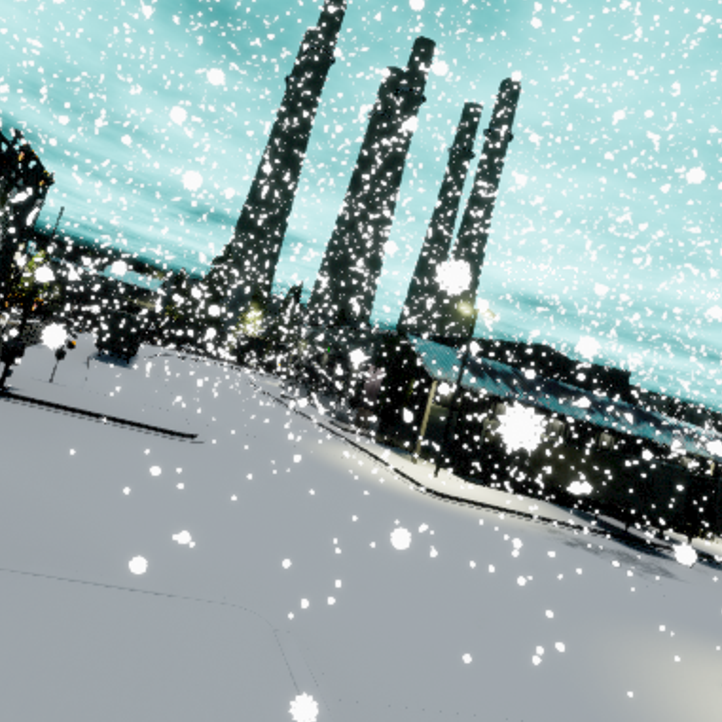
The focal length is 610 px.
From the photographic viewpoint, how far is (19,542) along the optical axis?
11.9 m

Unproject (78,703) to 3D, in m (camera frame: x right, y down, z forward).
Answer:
(-3.29, 3.90, 7.67)

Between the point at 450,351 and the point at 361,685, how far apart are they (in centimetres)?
3516

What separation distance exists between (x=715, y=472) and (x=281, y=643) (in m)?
64.8

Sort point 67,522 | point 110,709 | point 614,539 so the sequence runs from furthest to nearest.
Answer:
1. point 614,539
2. point 67,522
3. point 110,709

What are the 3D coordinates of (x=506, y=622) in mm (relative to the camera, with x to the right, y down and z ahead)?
(3507, 6175, 15996)

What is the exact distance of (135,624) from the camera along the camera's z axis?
9.81 meters

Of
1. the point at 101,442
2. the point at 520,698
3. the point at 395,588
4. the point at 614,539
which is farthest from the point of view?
the point at 614,539

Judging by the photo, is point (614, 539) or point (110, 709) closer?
point (110, 709)

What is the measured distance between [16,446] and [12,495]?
443cm

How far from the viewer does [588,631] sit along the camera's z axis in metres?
17.2

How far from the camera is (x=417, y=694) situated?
11079 mm

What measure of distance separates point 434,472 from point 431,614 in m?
21.0

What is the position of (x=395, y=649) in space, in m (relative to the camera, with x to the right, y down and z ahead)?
(0.62, 5.33, 12.52)

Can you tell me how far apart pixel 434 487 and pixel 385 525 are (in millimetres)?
10148

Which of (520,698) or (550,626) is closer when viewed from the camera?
(520,698)

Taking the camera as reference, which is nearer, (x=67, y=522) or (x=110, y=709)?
(x=110, y=709)

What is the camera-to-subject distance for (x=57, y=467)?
17.3 m

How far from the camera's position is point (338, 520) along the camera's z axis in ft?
68.3

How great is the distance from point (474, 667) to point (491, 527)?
589 inches

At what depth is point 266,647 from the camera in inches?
410

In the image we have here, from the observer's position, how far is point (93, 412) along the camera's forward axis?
81.6 feet

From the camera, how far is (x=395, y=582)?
53.7 feet
